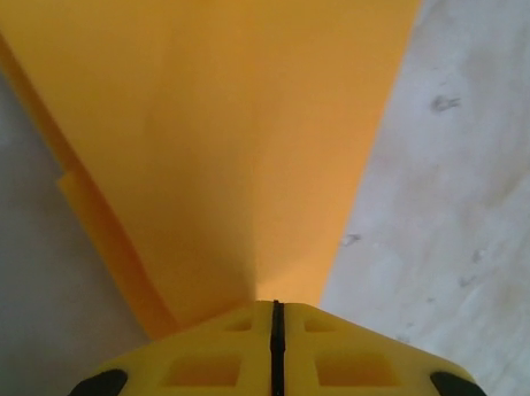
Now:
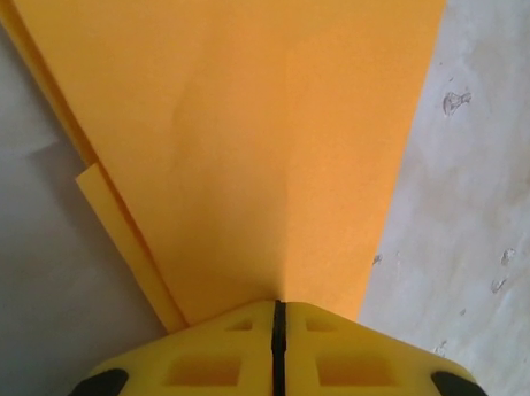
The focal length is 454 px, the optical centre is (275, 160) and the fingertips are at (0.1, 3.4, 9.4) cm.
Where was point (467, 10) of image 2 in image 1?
[464, 22]
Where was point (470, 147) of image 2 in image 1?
[454, 148]
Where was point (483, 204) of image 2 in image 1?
[460, 203]
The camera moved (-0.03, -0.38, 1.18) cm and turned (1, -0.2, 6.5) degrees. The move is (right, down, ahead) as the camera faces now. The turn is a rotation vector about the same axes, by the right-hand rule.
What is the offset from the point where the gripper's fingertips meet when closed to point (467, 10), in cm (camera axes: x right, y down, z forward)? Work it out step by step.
Same point in image 1: (464, 22)
Lens distortion: small
Without the rotation = (464, 22) rotated by (-1, 0.2, -6.5) degrees = (448, 10)
Disparity in x = 448 − 467 = -19 px
Pixels from centre = 448 − 275 = 173 px
Depth = (focal length × move right − pixels from centre × move ahead) / disparity = (454 × (-0.03) − 173 × 1.18) / (-19) = (-13.62 − 204.14) / (-19) = -217.76 / (-19) = 11.5 cm
Right of the camera = (x − centre x) × depth / focal length = (467 − 275) × 11.5 / 454 = 4.9 cm
Down from the camera = (y − centre y) × depth / focal length = (10 − 160) × 11.5 / 454 = -3.8 cm
From the fingertips = (right, down, depth) − fingertips = (4.9, -3.8, 11.5) − (0.1, 3.4, 9.4) = (4.8, -7.2, 2.1) cm
Would the fingertips close on that exact spot? no
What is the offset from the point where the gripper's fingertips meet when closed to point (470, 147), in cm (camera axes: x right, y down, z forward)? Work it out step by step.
Same point in image 1: (454, 148)
Lens distortion: small
Without the rotation = (454, 148) rotated by (-1, 0.2, -6.5) degrees = (454, 136)
Disparity in x = 454 − 470 = -16 px
Pixels from centre = 454 − 275 = 179 px
Depth = (focal length × move right − pixels from centre × move ahead) / disparity = (454 × (-0.03) − 179 × 1.18) / (-16) = (-13.62 − 211.22) / (-16) = -224.84 / (-16) = 14.1 cm
Right of the camera = (x − centre x) × depth / focal length = (470 − 275) × 14.1 / 454 = 6.1 cm
Down from the camera = (y − centre y) × depth / focal length = (147 − 160) × 14.1 / 454 = -0.4 cm
From the fingertips = (right, down, depth) − fingertips = (6.1, -0.4, 14.1) − (0.1, 3.4, 9.4) = (6.0, -3.8, 4.7) cm
Would the fingertips close on that exact spot? no
